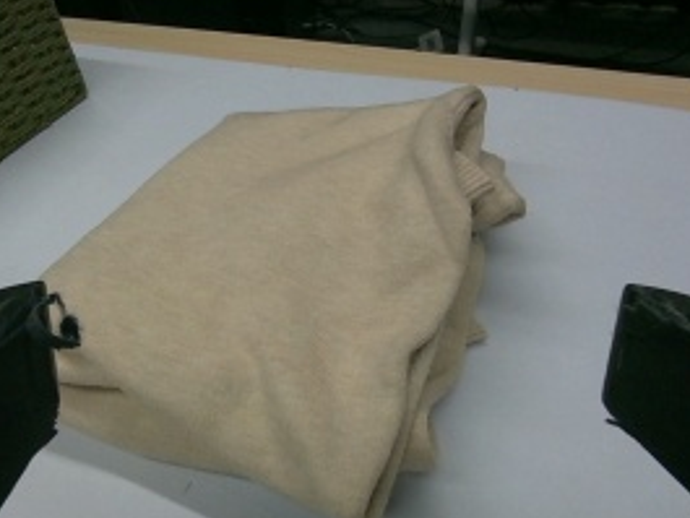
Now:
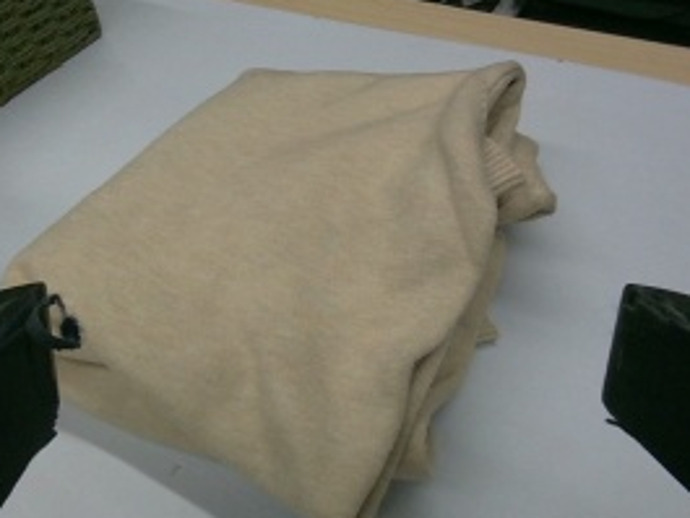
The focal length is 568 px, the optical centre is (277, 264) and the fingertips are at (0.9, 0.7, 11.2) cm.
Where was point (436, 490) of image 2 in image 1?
[441, 483]
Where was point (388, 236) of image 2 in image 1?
[374, 245]
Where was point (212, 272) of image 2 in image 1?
[211, 290]
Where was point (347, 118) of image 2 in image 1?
[326, 147]
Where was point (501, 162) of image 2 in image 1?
[471, 172]
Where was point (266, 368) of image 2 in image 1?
[271, 373]
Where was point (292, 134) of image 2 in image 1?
[277, 164]
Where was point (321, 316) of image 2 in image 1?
[318, 322]
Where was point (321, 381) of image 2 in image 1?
[324, 381]
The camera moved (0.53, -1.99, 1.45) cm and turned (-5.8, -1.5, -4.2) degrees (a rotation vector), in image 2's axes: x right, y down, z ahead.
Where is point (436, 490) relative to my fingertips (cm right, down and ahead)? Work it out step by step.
In image 1: (441, 483)
Lens distortion: small
Corrected for the turn = (441, 483) rotated by (5.8, 1.5, 4.2) degrees = (437, 432)
Shift in y = 432 − 490 = -58 px
Pixels from centre = 432 − 264 = 168 px
Depth = (focal length × move down − pixels from centre × move ahead) / shift = (568 × (-1.99) − 168 × 1.45) / (-58) = (-1130.32 − 243.6) / (-58) = -1373.92 / (-58) = 23.7 cm
Right of the camera = (x − centre x) × depth / focal length = (436 − 277) × 23.7 / 568 = 6.6 cm
Down from the camera = (y − centre y) × depth / focal length = (490 − 264) × 23.7 / 568 = 9.4 cm
From the fingertips = (right, down, depth) − fingertips = (6.6, 9.4, 23.7) − (0.9, 0.7, 11.2) = (5.7, 8.7, 12.5) cm
Would closing now pinch that exact spot? no
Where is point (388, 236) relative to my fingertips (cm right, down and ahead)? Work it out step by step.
In image 1: (374, 245)
Lens distortion: small
Corrected for the turn = (374, 245) rotated by (5.8, 1.5, 4.2) degrees = (393, 195)
Shift in y = 195 − 236 = -41 px
Pixels from centre = 195 − 264 = -69 px
Depth = (focal length × move down − pixels from centre × move ahead) / shift = (568 × (-1.99) − (-69) × 1.45) / (-41) = (-1130.32 − (-100.05)) / (-41) = -1030.27 / (-41) = 25.1 cm
Right of the camera = (x − centre x) × depth / focal length = (388 − 277) × 25.1 / 568 = 4.9 cm
Down from the camera = (y − centre y) × depth / focal length = (236 − 264) × 25.1 / 568 = -1.2 cm
From the fingertips = (right, down, depth) − fingertips = (4.9, -1.2, 25.1) − (0.9, 0.7, 11.2) = (4.0, -1.9, 13.9) cm
Would closing now pinch that exact spot? no
